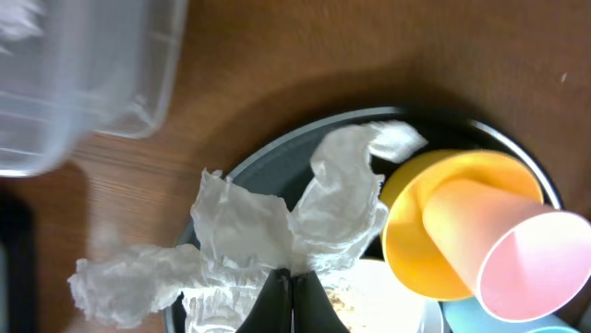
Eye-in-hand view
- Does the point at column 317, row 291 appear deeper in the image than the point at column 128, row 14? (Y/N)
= N
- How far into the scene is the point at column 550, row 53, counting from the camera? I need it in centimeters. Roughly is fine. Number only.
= 24
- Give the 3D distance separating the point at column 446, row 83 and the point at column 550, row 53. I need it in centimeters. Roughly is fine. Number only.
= 9
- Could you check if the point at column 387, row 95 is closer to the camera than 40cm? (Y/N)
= Y
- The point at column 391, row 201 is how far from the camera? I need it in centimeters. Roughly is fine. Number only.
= 21
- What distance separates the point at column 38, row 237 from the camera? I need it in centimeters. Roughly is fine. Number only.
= 24
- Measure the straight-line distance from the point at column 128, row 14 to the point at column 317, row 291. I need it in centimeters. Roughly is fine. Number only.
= 21
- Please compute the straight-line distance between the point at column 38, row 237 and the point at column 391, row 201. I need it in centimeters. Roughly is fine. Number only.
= 28
